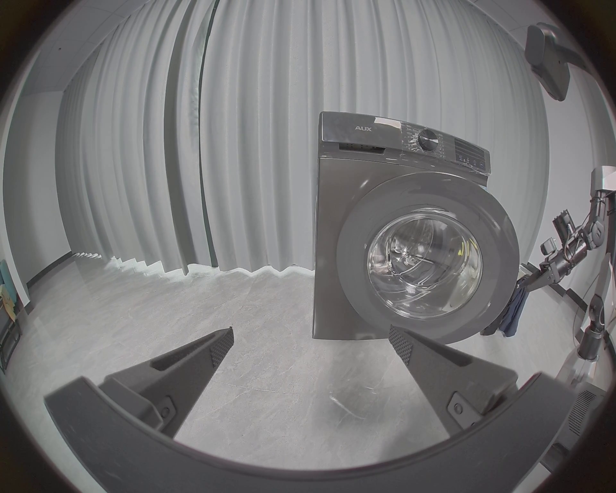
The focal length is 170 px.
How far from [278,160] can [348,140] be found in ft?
2.135

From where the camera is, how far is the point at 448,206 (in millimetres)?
427

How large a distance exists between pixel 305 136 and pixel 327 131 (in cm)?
58.2

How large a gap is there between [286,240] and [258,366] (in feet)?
2.526

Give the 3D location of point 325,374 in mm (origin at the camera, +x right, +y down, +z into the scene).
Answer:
(69, 498, 548)

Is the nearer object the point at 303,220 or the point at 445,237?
the point at 445,237

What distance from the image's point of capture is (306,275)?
3.952 ft

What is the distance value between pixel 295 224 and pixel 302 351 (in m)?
0.735

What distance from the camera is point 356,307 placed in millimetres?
577

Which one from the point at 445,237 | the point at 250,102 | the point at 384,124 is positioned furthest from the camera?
the point at 250,102

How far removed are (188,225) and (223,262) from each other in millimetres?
374

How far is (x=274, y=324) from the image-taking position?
78.0 cm

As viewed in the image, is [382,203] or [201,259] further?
[201,259]

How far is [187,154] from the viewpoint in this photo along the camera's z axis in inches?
32.46

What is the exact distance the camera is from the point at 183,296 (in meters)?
0.905

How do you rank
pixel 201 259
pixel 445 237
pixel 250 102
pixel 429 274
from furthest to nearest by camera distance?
pixel 201 259
pixel 250 102
pixel 429 274
pixel 445 237

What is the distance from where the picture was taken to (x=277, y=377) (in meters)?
0.529

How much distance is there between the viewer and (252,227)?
3.510ft

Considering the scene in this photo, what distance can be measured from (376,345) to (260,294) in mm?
706

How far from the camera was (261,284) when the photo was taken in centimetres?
108.3

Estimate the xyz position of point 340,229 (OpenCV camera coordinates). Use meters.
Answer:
(0.096, -0.048, 0.478)

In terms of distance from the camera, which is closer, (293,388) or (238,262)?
(293,388)

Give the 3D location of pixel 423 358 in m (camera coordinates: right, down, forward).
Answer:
(0.056, 0.055, 0.062)
